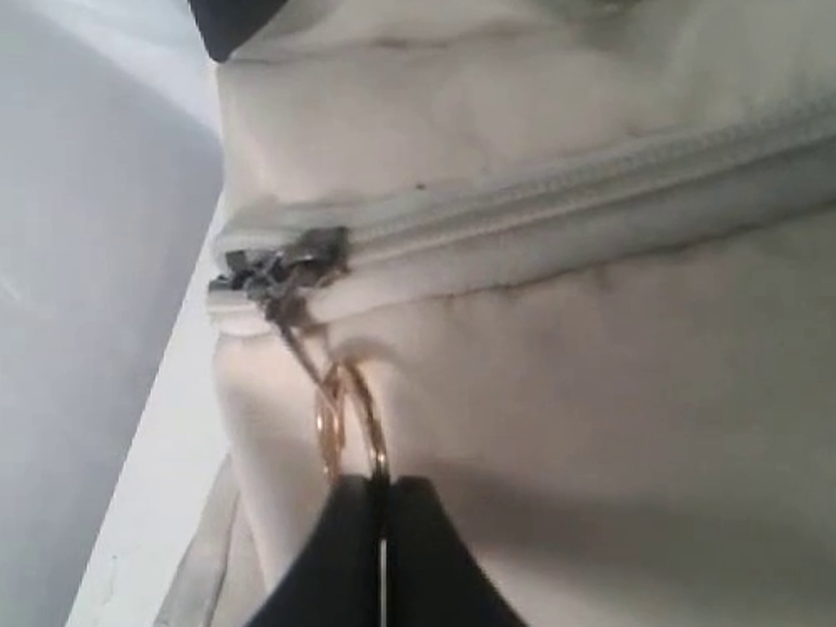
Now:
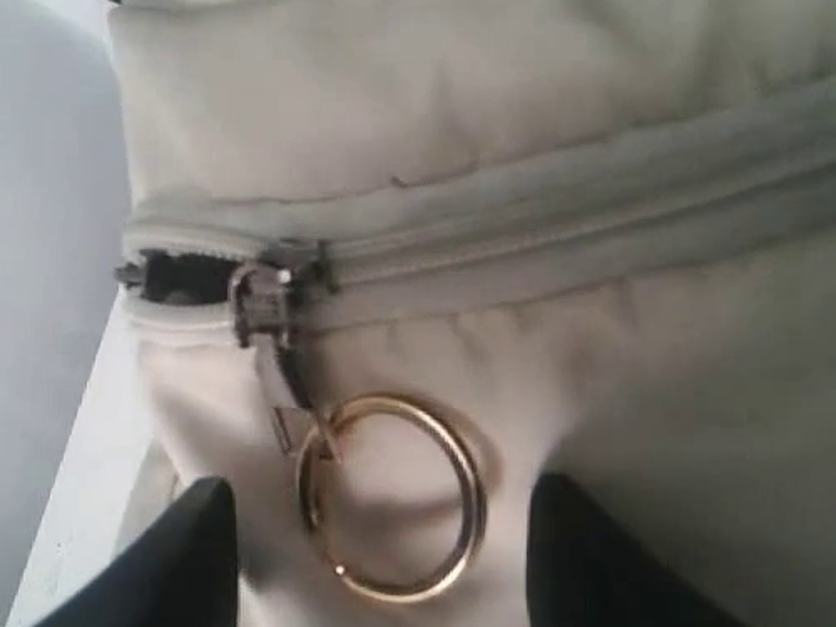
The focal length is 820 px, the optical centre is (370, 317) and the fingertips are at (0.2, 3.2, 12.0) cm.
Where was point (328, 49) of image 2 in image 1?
[382, 86]
